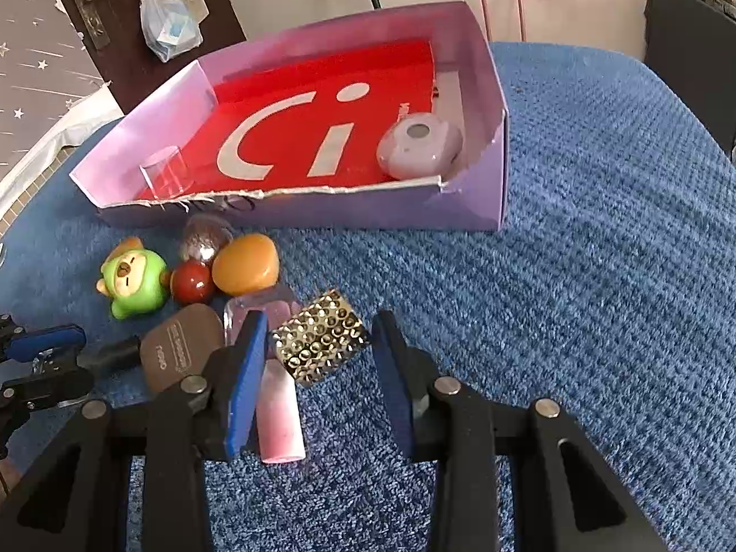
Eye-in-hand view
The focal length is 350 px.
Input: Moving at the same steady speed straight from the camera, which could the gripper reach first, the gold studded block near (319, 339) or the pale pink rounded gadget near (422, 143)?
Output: the gold studded block
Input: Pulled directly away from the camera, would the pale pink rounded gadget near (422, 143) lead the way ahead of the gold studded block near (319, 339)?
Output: yes
